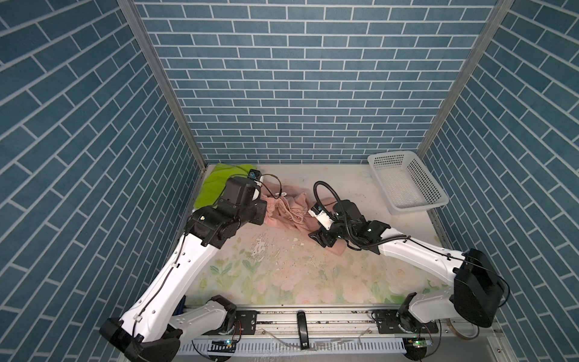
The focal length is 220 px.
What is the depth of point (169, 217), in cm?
97.1
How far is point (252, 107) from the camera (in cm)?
102.2
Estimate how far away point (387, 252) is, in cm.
56.8
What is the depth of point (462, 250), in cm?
92.1
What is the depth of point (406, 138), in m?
1.151
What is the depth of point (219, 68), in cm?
89.0
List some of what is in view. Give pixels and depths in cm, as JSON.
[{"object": "black handle on rail", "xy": [302, 320], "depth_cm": 71.8}]
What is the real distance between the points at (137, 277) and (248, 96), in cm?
81.3
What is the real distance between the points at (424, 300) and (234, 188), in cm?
57.5
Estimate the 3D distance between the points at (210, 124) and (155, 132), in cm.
26.7
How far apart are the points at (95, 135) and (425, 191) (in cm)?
127.6
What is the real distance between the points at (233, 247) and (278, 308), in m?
0.303
